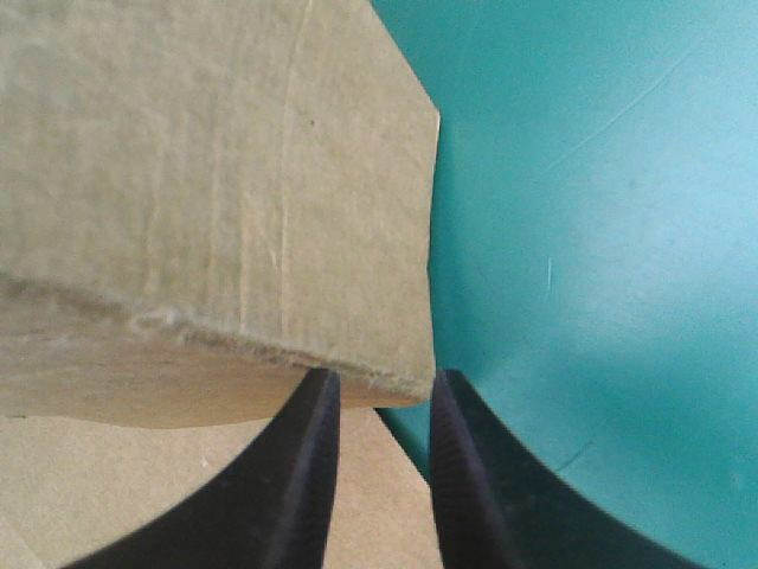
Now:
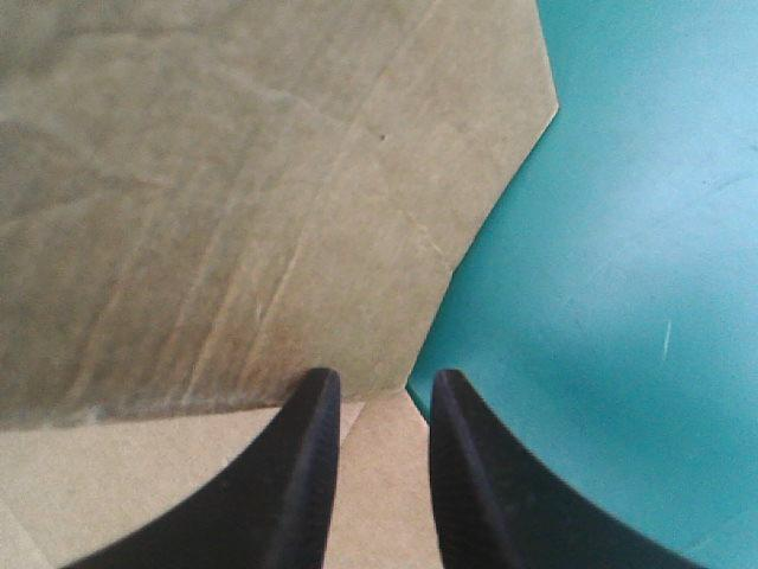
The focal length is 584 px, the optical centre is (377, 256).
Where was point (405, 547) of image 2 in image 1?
[353, 485]
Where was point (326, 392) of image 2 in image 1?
on the gripper
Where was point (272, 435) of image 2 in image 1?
on the gripper
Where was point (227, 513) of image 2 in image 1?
on the gripper
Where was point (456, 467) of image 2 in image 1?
on the gripper
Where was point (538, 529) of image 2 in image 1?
on the gripper
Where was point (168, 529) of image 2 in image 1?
on the gripper
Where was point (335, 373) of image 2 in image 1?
on the gripper
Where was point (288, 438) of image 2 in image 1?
on the gripper
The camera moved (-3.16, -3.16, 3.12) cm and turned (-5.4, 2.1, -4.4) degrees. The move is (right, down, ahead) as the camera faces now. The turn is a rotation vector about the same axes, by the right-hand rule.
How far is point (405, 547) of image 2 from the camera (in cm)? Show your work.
Same point in image 1: (353, 485)
Lens distortion: small
Corrected for the turn = (353, 485) rotated by (5.4, -2.1, 4.4) degrees = (318, 421)
Parallax in y = 421 - 547 = -126 px
Pixels from centre = 421 - 256 = 165 px
Depth = (focal length · move down - pixels from centre · move ahead) / parallax = (584 · (-3.16) - 165 · 3.12) / (-126) = (-1845.44 - 514.8) / (-126) = -2360.24 / (-126) = 18.7 cm
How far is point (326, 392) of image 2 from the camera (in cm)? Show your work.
Same point in image 1: it moves with the camera, so can't triangulate
Depth by eye ≈ 10.5 cm
